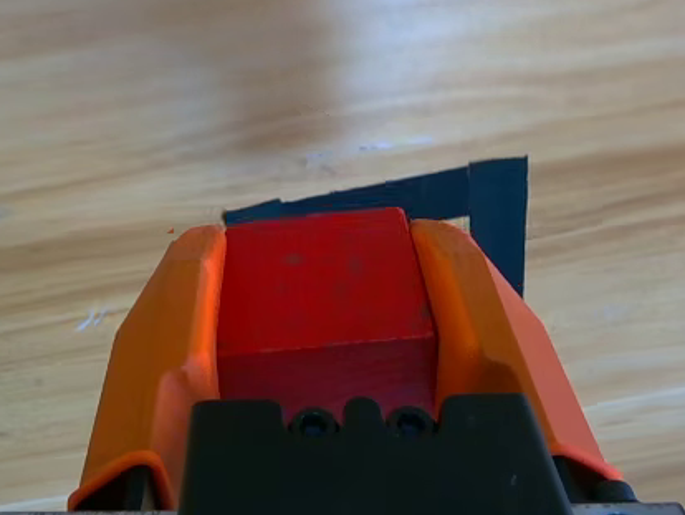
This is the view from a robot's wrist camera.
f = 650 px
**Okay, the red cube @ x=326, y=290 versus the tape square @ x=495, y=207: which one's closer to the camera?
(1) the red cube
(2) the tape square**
(1)

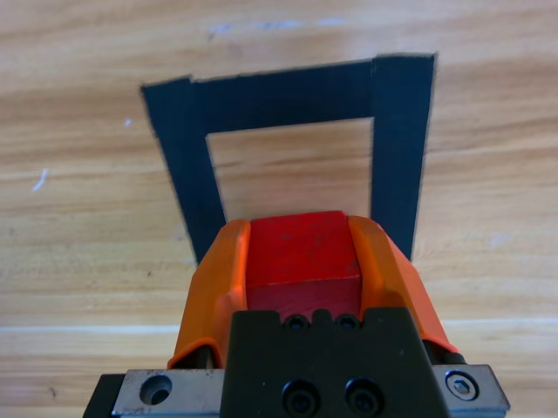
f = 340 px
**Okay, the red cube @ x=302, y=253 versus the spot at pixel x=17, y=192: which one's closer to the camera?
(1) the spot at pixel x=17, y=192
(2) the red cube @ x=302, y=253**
(2)

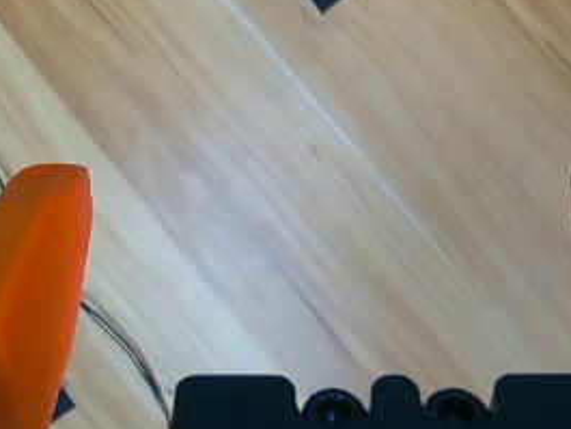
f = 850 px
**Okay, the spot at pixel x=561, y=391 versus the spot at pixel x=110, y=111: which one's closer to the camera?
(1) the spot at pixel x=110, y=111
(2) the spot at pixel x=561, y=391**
(2)

